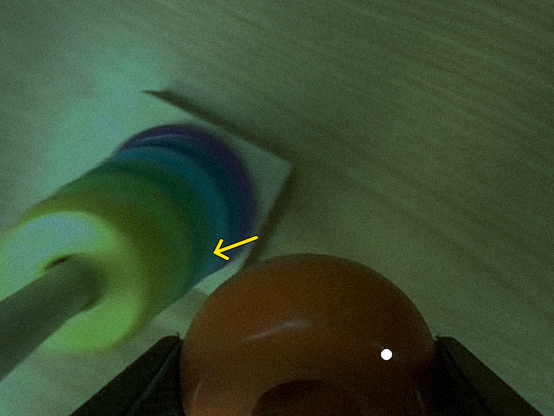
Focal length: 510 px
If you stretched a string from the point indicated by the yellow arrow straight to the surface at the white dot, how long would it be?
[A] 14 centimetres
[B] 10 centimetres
A
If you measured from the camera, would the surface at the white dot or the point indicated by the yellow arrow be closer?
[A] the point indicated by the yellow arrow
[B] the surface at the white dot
B
